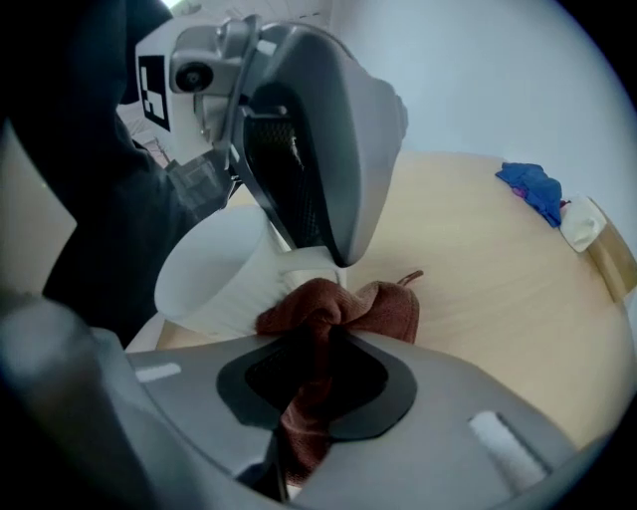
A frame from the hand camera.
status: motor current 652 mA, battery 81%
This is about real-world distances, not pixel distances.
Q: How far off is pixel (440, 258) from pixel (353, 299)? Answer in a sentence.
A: Going straight from pixel (353, 299) to pixel (440, 258) covers 12.3 centimetres.
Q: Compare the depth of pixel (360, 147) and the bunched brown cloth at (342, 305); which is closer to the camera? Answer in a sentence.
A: For pixel (360, 147) versus the bunched brown cloth at (342, 305), closer to the camera is pixel (360, 147).
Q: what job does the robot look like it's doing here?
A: wiping a white cup with a cloth
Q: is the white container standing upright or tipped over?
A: it's tipped on its side, with its open end facing left.
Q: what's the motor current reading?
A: 652 mA
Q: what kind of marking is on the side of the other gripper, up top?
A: a black and white square marker
